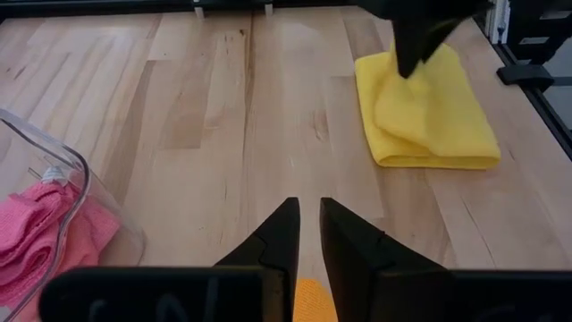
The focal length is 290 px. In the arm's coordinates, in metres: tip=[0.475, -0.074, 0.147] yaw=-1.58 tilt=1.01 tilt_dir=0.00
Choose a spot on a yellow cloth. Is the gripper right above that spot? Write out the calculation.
Yellow cloth: at (425, 124)
Where the gripper would land: (306, 295)
Error right in the image ≈ 0.118 m
Error up in the image ≈ 0.145 m
Image right, in the arm's axes = (cos(yaw), sin(yaw)) = (cos(-1.58), sin(-1.58)) = (-0.009, -1.000)
Image up, in the arm's axes = (-sin(yaw), cos(yaw)) = (1.000, -0.009)
Move = error right * image right + error up * image up = 0.118 * (-0.009, -1.000) + 0.145 * (1.000, -0.009) = (0.144, -0.119) m
Target = tip + move = (0.475, -0.074) + (0.144, -0.119) = (0.619, -0.193) m
Distance to move = sqrt(0.144^2 + (-0.119)^2) = 0.187 m
Lined up (within 0.02 m)? 0.187 >= 0.02, so no
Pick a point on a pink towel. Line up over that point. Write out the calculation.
Pink towel: at (34, 209)
Where the gripper would land: (306, 295)
Error right in the image ≈ -0.193 m
Error up in the image ≈ 0.047 m
Image right, in the arm's axes = (cos(yaw), sin(yaw)) = (cos(-1.58), sin(-1.58)) = (-0.009, -1.000)
Image up, in the arm's axes = (-sin(yaw), cos(yaw)) = (1.000, -0.009)
Move = error right * image right + error up * image up = -0.193 * (-0.009, -1.000) + 0.047 * (1.000, -0.009) = (0.049, 0.193) m
Target = tip + move = (0.475, -0.074) + (0.049, 0.193) = (0.524, 0.119) m
Distance to move = sqrt(0.049^2 + 0.193^2) = 0.199 m
Lined up before the move (within 0.02 m)? 0.199 >= 0.02, so no
